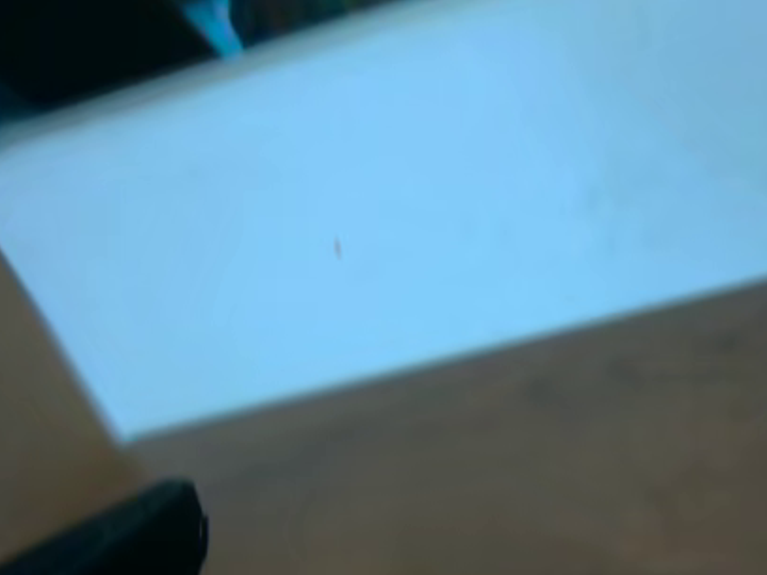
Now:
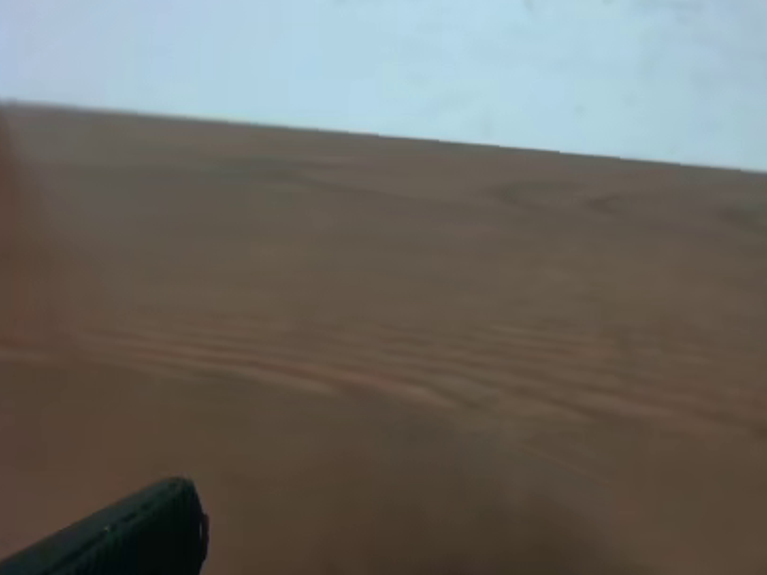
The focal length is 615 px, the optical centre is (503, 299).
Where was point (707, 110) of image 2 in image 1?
[672, 258]
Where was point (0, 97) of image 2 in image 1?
[126, 435]
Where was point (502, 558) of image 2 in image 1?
out of view
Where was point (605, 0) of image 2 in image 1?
[559, 212]
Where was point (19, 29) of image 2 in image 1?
[130, 380]
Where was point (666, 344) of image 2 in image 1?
[698, 492]
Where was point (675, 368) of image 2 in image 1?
[711, 513]
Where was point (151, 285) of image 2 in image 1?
[290, 572]
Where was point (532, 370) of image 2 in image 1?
[598, 554]
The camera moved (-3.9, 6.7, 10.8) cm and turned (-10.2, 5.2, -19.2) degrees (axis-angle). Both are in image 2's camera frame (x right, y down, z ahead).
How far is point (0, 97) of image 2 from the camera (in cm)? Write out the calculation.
Match in image 1: (126, 435)
Lens distortion: too large to triangulate
Depth by eye ≈ 62.6 cm
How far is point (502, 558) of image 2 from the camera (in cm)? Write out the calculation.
Match in image 1: out of view, so can't triangulate
Depth by eye ≈ 26.0 cm
